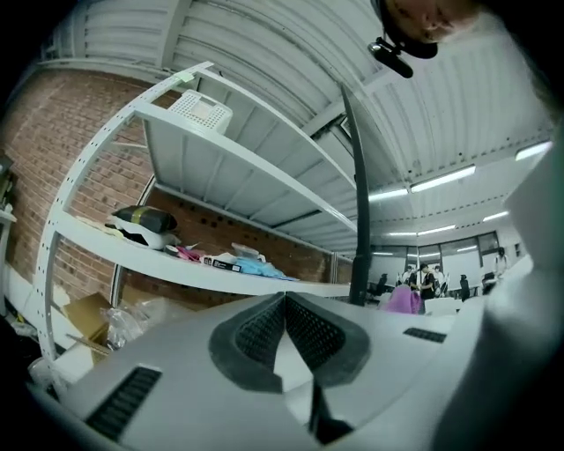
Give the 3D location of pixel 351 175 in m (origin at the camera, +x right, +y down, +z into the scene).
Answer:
(1.055, -0.782, 1.818)

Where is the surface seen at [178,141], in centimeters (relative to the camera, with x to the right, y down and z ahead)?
(-40.0, -33.2, 38.4)

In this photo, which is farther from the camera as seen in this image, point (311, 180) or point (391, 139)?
point (391, 139)

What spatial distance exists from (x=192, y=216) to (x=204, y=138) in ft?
2.195

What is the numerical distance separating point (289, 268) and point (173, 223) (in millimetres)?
1052

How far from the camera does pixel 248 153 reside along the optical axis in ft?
1.464

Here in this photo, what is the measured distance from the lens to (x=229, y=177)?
60.4 centimetres

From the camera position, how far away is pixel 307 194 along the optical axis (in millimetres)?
615

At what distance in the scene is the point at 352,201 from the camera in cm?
128.5

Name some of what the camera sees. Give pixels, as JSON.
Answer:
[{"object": "cloth", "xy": [404, 301]}]

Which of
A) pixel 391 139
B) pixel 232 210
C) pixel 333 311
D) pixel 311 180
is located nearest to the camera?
pixel 333 311

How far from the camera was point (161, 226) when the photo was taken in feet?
1.505

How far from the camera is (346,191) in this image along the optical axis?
116.3cm

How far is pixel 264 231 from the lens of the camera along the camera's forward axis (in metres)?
1.196

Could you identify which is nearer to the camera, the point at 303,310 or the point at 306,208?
the point at 303,310

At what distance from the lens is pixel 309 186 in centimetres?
119.3

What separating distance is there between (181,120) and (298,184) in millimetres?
519

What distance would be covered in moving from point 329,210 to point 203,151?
671mm
